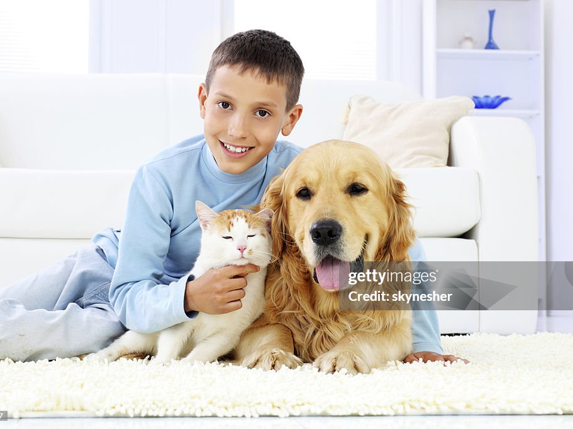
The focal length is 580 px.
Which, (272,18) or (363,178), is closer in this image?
(363,178)

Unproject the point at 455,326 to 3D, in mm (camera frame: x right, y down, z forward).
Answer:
(621, 413, 2156)

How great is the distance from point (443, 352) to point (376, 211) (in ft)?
1.39

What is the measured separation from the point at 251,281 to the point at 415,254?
433 mm

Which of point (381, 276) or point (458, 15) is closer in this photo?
point (381, 276)

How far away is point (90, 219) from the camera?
205 cm

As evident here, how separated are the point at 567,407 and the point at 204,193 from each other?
3.08 feet

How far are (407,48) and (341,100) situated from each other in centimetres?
203

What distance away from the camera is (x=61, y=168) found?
2.83 metres

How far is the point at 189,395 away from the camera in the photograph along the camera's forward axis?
2.84 ft

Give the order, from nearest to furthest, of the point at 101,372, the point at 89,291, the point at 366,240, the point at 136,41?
the point at 101,372 < the point at 366,240 < the point at 89,291 < the point at 136,41

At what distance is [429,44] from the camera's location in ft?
15.4

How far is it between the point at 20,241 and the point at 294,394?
1.49 meters

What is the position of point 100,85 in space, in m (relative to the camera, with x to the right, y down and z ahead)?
(-0.96, -0.67, 2.99)

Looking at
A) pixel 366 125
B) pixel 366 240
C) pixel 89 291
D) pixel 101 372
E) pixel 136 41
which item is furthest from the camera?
pixel 136 41

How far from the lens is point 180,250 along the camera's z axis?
4.91ft

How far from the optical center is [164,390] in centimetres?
89

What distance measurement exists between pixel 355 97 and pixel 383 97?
0.25 meters

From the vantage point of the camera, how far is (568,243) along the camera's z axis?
4.24 meters

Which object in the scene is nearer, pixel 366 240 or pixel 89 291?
pixel 366 240

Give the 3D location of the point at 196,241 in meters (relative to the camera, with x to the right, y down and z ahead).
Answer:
(-0.23, 0.07, 1.48)

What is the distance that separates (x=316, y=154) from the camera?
127 centimetres

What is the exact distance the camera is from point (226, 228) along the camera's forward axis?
125 centimetres
